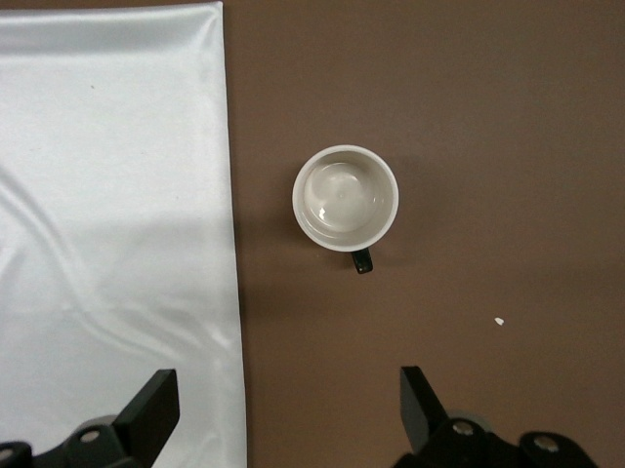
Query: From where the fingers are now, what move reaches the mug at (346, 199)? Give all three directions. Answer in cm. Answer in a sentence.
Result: 4.8 centimetres right, 7.0 centimetres up and 26.3 centimetres forward to get there.
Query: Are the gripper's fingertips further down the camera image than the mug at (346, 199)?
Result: Yes.
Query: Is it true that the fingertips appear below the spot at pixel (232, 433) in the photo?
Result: No.
